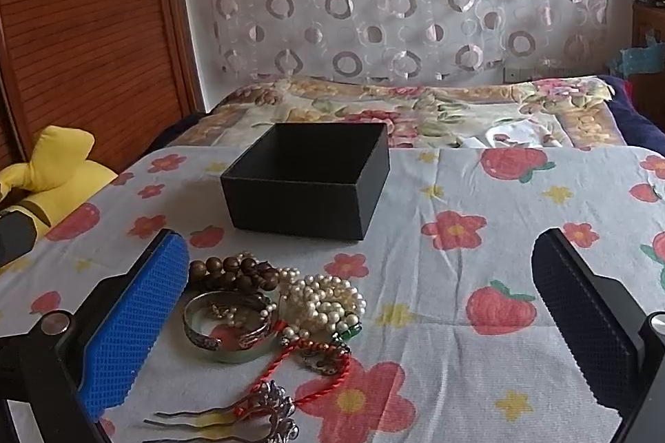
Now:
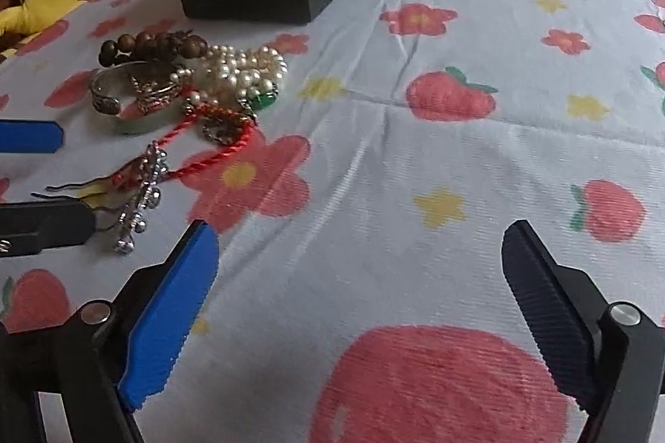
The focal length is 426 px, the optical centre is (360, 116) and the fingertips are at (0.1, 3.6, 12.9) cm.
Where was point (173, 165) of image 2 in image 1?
[291, 398]
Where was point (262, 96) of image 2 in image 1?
[350, 329]
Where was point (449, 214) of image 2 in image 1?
[521, 409]
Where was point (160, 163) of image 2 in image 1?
[286, 400]
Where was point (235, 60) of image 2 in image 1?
[314, 293]
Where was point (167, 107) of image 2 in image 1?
[264, 342]
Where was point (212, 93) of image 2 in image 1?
[301, 325]
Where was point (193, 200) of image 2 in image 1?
[319, 426]
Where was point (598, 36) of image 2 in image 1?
[601, 221]
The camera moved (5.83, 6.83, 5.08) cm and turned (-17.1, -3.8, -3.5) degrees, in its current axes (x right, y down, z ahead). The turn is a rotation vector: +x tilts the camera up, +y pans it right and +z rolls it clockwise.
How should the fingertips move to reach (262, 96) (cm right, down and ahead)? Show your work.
Match in image 1: (350, 329)
Lens distortion: noticeable, but triangulation still works here
With the camera's turn undone = (350, 329) rotated by (17.1, 3.8, 3.5) degrees = (370, 187)
Parallax in x = 370 - 262 = 108 px
Pixels from centre = 370 - 360 = 10 px
Depth = (focal length · move right - pixels from centre · move ahead) / parallax = (426 · 5.83 - 10 · 5.08) / 108 = (2483.58 - 50.8) / 108 = 2432.78 / 108 = 22.5 cm
Right of the camera = (x - centre x) · depth / focal length = (262 - 360) · 22.5 / 426 = -5.2 cm
Down from the camera = (y - centre y) · depth / focal length = (96 - 116) · 22.5 / 426 = -1.1 cm
From the fingertips = (right, down, depth) - fingertips = (-5.2, -1.1, 22.5) - (0.1, 3.6, 12.9) = (-5.3, -4.7, 9.6) cm
Is that point where the fingertips would close? no
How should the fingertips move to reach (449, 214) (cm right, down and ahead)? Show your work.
Match in image 1: (521, 409)
Lens distortion: too large to triangulate
Estimated depth ≈ 16.5 cm
Right of the camera ≈ 3.6 cm
Down from the camera ≈ 3.9 cm
From the fingertips = (right, down, depth) - fingertips = (3.6, 3.9, 16.5) - (0.1, 3.6, 12.9) = (3.5, 0.3, 3.6) cm
Is that point where the fingertips would close? no
